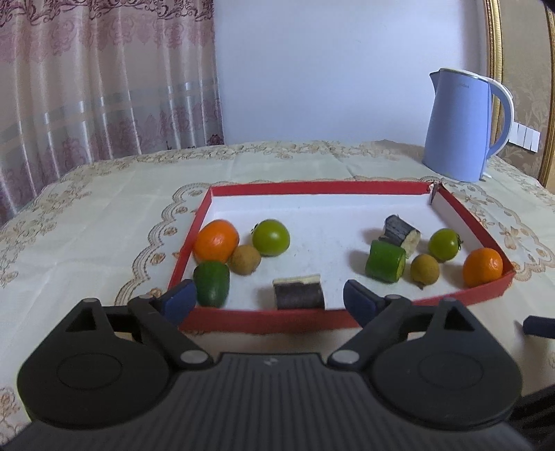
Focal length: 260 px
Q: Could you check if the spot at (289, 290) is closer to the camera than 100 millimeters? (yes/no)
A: No.
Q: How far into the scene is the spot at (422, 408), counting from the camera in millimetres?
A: 36
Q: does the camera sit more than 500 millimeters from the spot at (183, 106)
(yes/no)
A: Yes.
